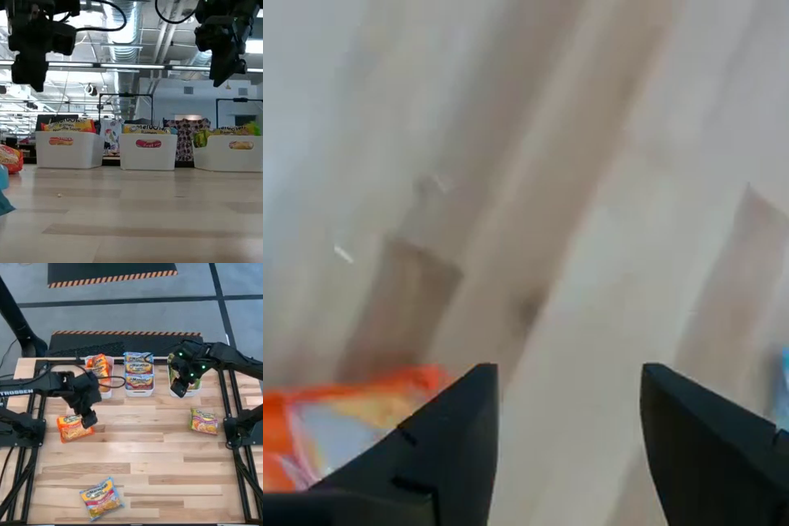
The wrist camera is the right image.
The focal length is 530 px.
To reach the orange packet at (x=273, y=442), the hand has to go left.
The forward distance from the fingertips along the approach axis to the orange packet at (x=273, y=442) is 2.5 inches.
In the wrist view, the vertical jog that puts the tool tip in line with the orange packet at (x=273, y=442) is 2.3 inches down.
